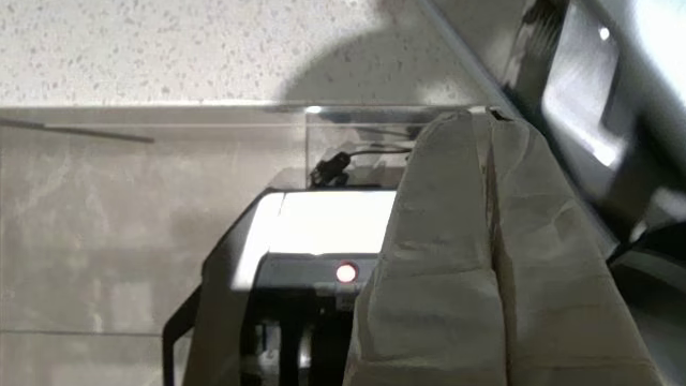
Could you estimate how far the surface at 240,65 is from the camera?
0.416 m.
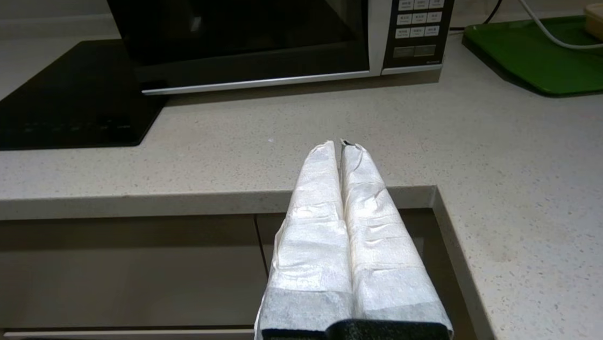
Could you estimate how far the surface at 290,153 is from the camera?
0.470 m.
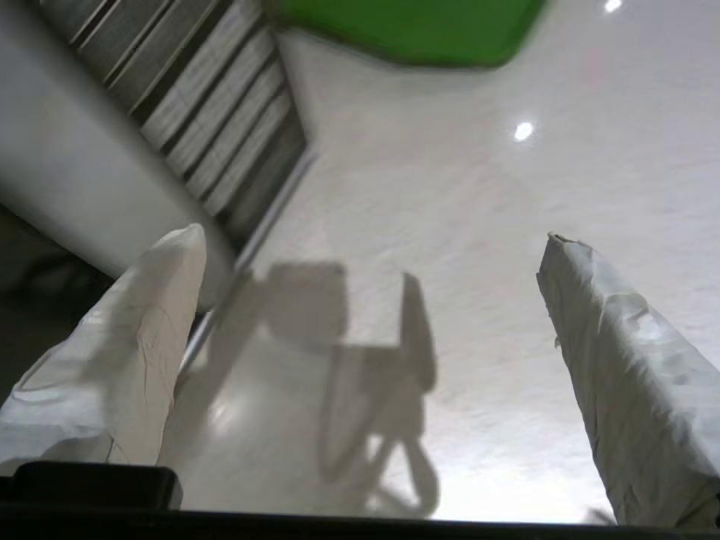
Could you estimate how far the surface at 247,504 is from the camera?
0.274 m.
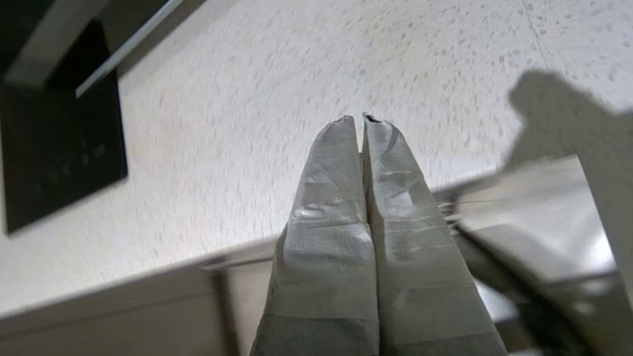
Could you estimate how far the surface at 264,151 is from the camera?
0.373 m.
